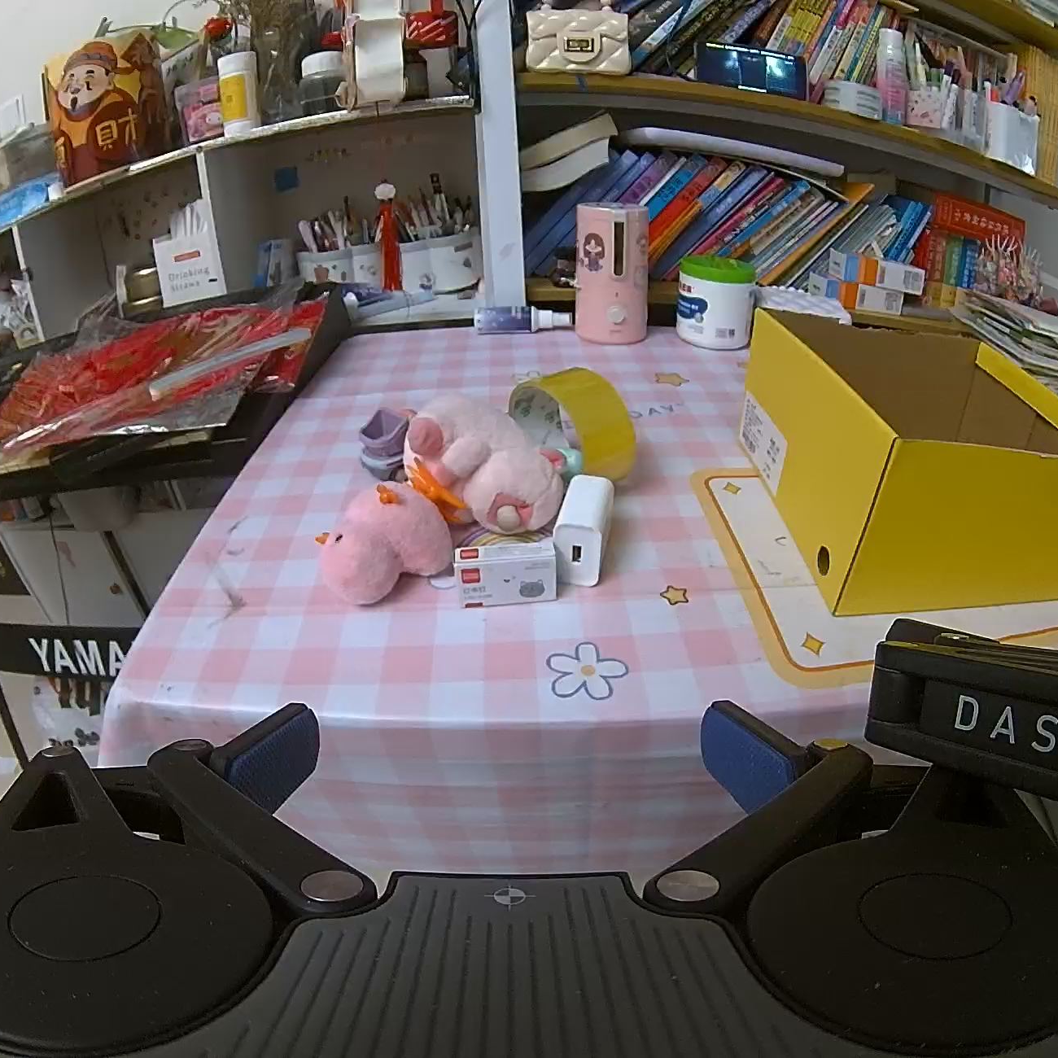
### Relative to the camera, what is the 3D location of the small pink plush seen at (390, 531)? Give three values in millimetres along the axes x forward, y left, z up.
(334, 68, 17)

